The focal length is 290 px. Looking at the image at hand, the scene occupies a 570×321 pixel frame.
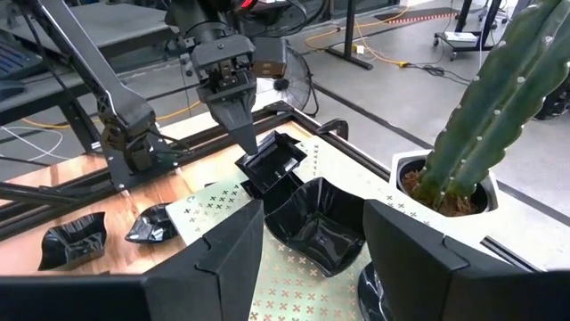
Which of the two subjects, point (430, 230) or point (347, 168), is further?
point (347, 168)

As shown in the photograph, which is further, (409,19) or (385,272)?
(409,19)

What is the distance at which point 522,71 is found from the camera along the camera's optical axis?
9.30 inches

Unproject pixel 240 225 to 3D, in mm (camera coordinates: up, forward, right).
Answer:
(-18, 82, -14)

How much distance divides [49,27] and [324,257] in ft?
1.68

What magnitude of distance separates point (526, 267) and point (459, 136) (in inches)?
10.12

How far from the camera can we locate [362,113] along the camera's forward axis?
7.809 feet

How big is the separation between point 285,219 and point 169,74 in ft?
10.89

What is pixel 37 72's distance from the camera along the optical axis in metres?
0.86

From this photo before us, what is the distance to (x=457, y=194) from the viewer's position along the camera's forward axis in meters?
0.34

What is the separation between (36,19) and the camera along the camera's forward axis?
16.62 inches

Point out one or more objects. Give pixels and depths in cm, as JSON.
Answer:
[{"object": "wavy plate", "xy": [316, 224], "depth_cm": 29.3}, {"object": "fan", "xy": [293, 76], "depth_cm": 210.8}]

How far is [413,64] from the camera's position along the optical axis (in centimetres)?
308.1

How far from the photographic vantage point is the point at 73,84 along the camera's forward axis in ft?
2.76

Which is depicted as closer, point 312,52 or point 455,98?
point 455,98

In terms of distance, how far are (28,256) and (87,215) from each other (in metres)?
0.11

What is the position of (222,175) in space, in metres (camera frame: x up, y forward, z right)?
(-0.030, 0.593, -0.140)

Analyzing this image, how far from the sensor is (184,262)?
0.06 m
